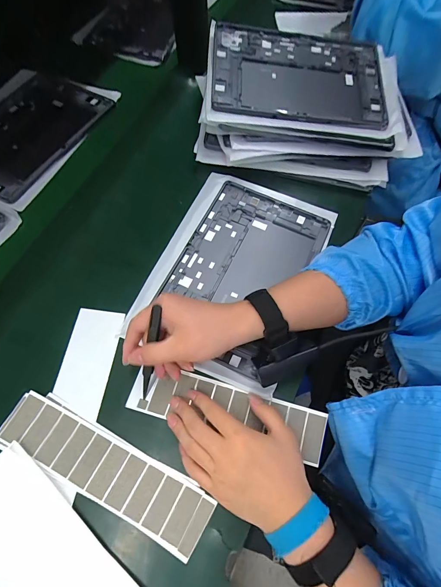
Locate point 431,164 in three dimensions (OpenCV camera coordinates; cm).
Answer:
(48.3, -28.7, 72.3)

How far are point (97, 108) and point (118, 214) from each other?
0.250 meters

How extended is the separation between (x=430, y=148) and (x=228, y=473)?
794 millimetres

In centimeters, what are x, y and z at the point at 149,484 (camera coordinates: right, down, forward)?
(-7.2, 19.8, 30.4)

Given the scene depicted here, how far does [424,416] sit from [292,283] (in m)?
0.167

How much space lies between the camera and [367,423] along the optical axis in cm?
28.1

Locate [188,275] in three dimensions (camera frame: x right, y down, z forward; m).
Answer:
(-0.041, -0.020, 0.413)

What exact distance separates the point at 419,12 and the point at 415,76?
0.078 m

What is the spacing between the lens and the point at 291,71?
497 mm

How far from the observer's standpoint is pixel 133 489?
302mm

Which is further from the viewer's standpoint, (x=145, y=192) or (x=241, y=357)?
(x=145, y=192)

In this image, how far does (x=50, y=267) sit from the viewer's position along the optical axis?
1.383 ft

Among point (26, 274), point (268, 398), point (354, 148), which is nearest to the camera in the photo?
point (268, 398)

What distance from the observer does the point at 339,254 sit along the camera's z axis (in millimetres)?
333

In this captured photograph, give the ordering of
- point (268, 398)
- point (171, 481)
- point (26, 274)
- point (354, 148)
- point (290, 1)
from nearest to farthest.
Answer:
point (171, 481), point (268, 398), point (26, 274), point (354, 148), point (290, 1)

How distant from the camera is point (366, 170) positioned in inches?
18.89

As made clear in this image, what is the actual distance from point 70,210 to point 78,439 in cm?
31.3

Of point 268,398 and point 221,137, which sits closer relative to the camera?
point 268,398

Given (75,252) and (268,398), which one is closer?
(268,398)

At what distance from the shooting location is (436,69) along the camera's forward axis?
524 millimetres

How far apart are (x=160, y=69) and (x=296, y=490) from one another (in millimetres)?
722

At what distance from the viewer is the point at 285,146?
0.467 meters

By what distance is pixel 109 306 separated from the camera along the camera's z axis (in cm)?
39.4
